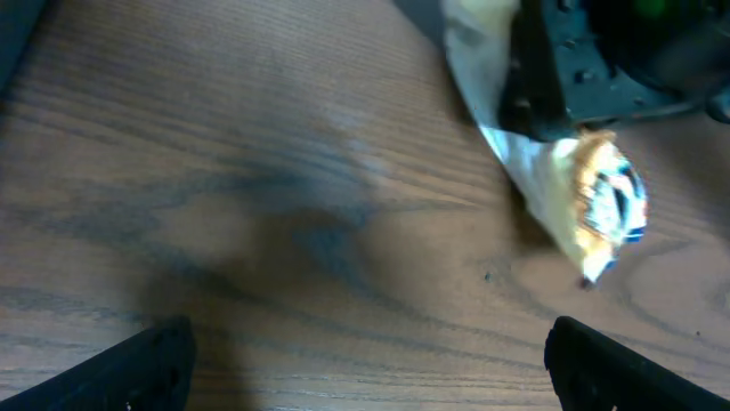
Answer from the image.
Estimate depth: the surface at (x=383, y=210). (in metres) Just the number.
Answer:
0.204
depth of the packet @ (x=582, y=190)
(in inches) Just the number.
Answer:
8.0
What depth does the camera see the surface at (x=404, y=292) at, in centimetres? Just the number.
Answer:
19.4
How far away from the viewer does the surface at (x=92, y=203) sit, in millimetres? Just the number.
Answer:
156
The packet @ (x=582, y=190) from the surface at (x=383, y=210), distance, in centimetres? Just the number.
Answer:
11.0
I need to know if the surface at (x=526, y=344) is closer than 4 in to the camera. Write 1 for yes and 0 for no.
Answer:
0
